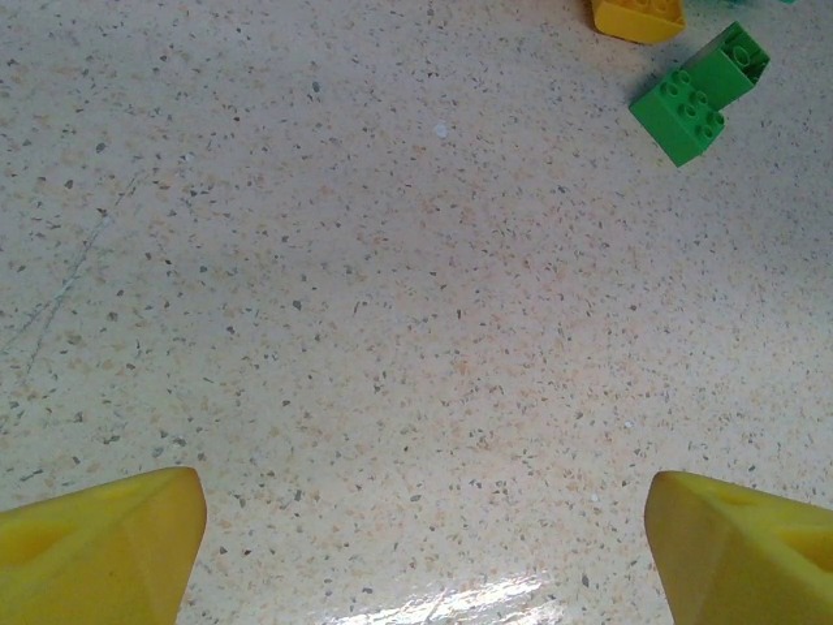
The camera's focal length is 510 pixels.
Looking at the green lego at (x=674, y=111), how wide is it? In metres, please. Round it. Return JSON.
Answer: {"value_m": 0.04}
